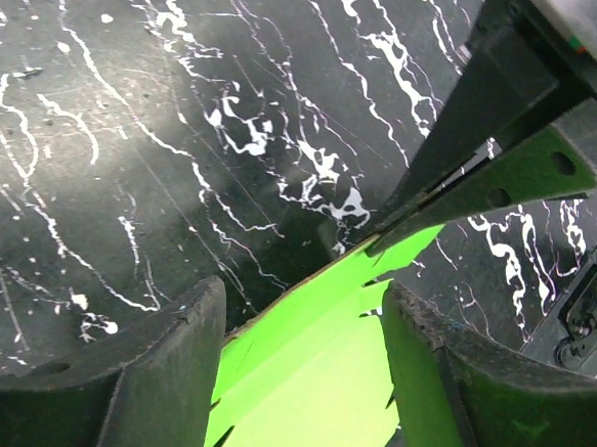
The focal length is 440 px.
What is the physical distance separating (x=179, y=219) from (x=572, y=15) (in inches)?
8.14

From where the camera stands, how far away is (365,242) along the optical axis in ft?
0.660

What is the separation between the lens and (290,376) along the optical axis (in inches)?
10.95

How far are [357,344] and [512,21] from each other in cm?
24.0

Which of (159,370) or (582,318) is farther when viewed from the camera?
(582,318)

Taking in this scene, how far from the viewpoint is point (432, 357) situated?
0.079 meters

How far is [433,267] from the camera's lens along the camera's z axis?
1.180 ft

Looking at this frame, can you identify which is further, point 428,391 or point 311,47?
point 311,47

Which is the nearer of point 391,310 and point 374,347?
point 391,310

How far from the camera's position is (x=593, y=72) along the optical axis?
0.360 ft

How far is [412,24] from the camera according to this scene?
33.3 cm

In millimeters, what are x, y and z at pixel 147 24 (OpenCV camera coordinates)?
(-81, -107, 240)

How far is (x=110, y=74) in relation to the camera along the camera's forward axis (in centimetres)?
23.2

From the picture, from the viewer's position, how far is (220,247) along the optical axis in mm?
268

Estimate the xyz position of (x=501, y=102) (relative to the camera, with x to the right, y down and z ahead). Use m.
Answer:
(0.057, -0.034, 0.124)

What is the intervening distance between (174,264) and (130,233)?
1.18 inches

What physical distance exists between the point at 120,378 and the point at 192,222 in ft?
0.656

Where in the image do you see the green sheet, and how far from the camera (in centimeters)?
[312,389], 29.1 centimeters
